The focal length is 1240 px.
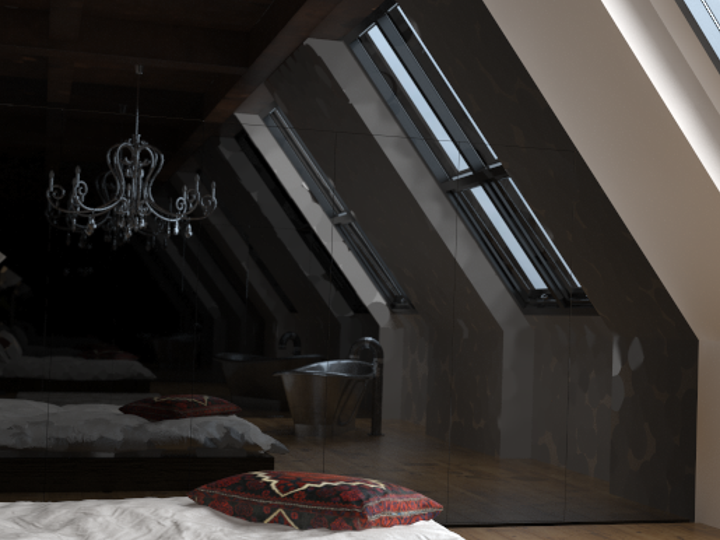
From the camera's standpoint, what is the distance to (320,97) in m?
6.31

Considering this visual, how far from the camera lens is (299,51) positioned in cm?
629

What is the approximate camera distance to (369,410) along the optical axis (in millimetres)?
6319

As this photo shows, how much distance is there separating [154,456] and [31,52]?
2000 millimetres

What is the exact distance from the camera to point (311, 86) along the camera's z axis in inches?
248

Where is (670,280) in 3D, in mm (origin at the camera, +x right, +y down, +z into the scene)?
(1690, 57, 6643)

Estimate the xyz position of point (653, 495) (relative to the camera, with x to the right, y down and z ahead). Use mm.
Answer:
(1608, 1238, 6695)

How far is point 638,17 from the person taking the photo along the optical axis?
556 cm

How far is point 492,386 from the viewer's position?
255 inches

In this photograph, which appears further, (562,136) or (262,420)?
(562,136)

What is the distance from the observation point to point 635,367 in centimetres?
669

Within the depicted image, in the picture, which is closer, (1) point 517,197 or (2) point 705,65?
(2) point 705,65

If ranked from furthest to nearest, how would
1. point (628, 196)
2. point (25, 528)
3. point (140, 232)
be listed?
point (628, 196) → point (140, 232) → point (25, 528)

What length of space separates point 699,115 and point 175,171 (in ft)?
8.27

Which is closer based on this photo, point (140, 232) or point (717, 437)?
point (140, 232)

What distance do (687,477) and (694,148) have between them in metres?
2.07

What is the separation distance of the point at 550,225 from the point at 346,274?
1.15 meters

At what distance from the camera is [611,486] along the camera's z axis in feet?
21.8

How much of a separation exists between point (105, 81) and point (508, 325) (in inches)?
93.3

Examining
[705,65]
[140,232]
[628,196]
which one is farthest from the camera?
[628,196]

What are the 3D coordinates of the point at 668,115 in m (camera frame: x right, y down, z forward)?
(1.42, -0.71, 5.61)

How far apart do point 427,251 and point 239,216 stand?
98cm

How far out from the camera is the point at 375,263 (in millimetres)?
6351
